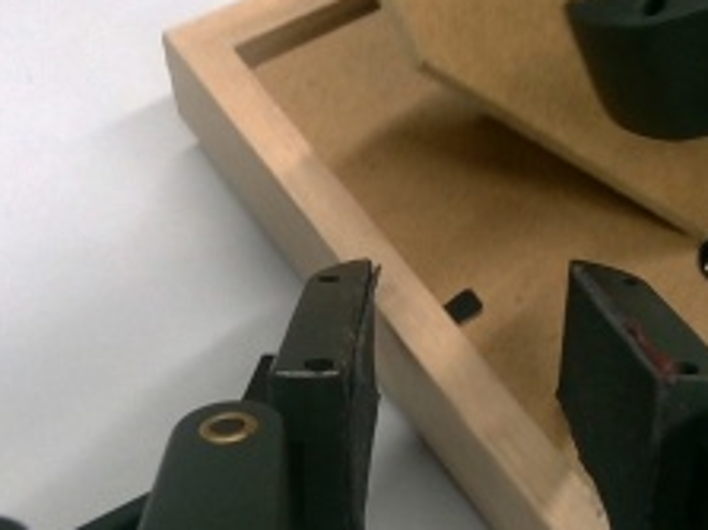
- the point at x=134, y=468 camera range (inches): 4.8
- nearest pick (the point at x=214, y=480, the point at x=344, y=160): point at x=214, y=480
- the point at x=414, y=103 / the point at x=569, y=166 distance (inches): 1.3
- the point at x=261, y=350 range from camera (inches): 5.3
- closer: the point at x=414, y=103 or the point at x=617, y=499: point at x=617, y=499
